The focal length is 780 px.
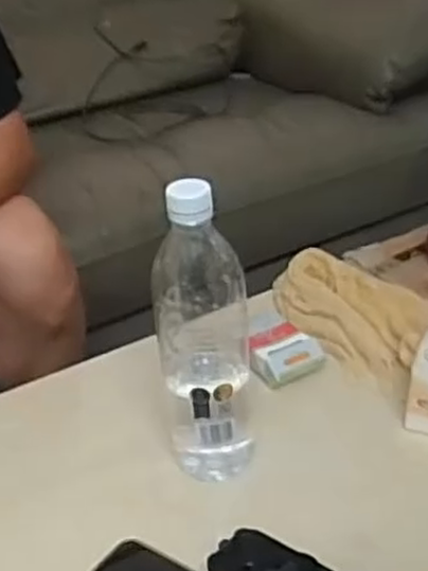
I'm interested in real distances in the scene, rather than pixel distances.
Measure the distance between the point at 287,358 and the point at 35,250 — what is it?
313 mm

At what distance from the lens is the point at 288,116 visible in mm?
1528

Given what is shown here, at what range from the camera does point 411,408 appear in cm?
66.0

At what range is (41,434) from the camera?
746mm

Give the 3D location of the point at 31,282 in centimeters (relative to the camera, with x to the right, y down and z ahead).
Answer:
(-19.8, 0.1, 87.3)

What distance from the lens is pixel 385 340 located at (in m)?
0.757

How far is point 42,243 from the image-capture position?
87.5cm

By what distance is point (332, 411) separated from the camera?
0.693 m

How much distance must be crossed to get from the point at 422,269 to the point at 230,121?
0.663 metres

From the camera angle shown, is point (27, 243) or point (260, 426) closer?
point (260, 426)

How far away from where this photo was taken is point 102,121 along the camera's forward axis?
145.2 centimetres

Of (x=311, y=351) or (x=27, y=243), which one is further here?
(x=27, y=243)

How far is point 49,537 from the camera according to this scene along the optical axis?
729 mm

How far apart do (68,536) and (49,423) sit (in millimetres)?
111

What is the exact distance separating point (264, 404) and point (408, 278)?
0.269m

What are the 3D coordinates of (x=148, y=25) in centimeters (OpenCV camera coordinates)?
(-12.3, -49.4, 163.0)

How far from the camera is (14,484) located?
2.414 ft

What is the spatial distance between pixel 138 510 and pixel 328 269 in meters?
0.325

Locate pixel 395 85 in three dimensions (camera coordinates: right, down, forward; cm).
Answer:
(33.0, -35.3, 146.2)

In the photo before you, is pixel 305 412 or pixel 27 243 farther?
pixel 27 243

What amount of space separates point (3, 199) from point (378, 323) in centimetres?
42.3
